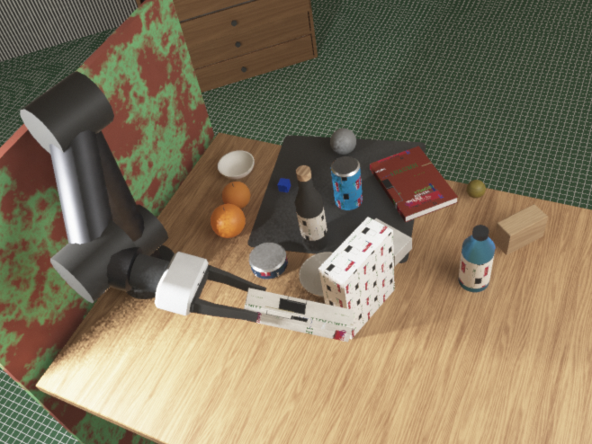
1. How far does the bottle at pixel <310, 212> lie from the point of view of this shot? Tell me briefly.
It's 1.34 m away.
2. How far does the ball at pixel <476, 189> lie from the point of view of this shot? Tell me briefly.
It's 1.45 m away.
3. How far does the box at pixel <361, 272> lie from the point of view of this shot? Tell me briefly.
It's 1.17 m away.
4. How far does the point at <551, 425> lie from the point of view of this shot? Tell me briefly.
It's 1.12 m away.
